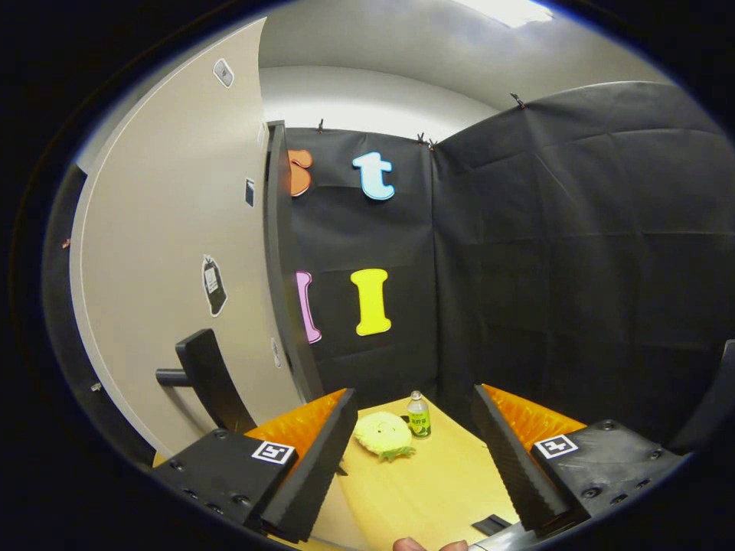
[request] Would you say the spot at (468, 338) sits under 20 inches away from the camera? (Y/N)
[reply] N.
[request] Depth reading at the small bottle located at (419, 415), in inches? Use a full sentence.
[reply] The camera is separated from the small bottle located at (419, 415) by 24.1 inches.
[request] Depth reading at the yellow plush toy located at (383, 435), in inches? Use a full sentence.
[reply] The estimated depth of the yellow plush toy located at (383, 435) from the camera is 24.5 inches.
